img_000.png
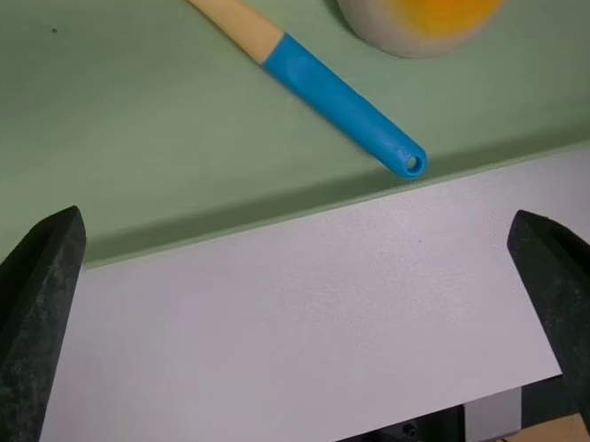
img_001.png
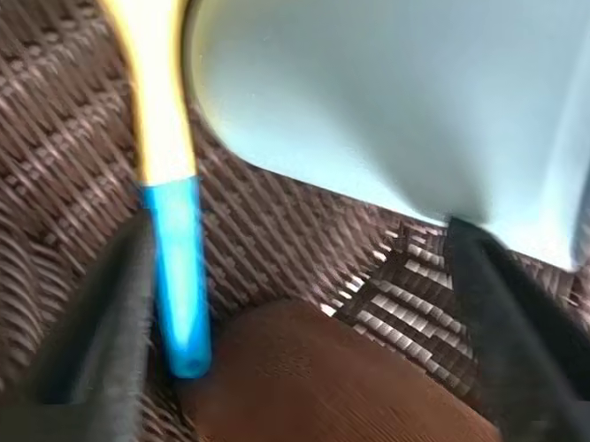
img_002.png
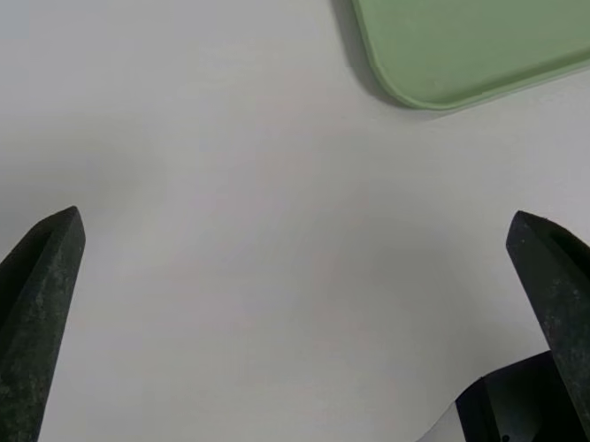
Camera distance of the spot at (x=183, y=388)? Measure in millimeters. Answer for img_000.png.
266 millimeters
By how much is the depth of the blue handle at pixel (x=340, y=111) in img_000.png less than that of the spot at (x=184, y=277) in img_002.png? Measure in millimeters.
58 millimeters
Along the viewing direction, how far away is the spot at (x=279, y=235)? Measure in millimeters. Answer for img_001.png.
232 millimeters
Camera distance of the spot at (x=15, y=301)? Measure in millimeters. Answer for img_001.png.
123 millimeters
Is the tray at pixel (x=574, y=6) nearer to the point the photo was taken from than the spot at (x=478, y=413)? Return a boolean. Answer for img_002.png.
True
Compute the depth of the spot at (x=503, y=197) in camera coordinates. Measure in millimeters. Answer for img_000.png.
273 millimeters
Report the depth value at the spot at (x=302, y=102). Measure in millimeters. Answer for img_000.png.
229 millimeters
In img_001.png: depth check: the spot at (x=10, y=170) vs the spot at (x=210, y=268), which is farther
The spot at (x=210, y=268)
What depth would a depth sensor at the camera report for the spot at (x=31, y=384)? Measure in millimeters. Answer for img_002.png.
91 millimeters
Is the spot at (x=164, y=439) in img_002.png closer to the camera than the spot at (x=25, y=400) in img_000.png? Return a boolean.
False
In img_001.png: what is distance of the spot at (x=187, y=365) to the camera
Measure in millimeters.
199 millimeters
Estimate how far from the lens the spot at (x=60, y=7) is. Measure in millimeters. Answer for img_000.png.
196 millimeters
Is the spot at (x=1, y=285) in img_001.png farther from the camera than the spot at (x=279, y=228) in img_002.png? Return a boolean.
False
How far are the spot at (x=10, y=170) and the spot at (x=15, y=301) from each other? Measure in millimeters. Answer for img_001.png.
43 millimeters
